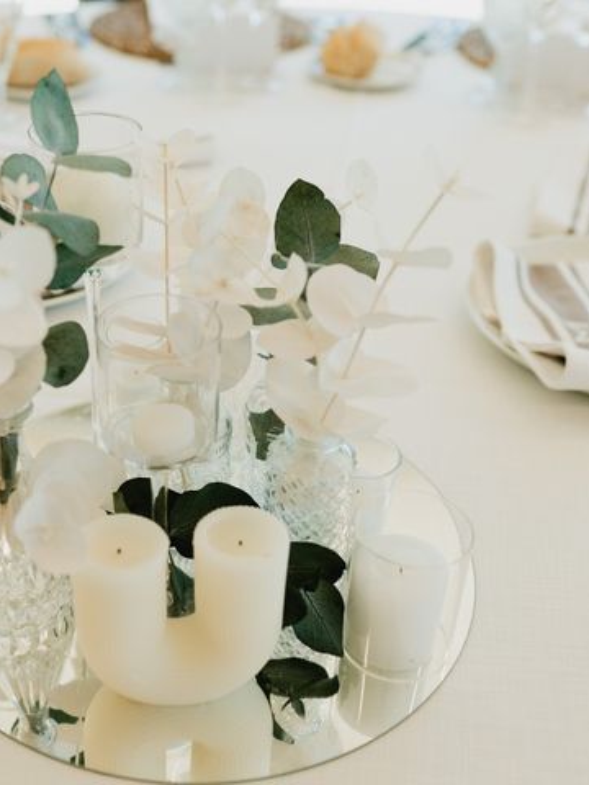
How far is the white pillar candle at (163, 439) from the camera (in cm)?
61.0
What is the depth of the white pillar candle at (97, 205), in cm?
63.7
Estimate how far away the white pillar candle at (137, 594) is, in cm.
59.0
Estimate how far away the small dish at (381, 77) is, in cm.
163.7
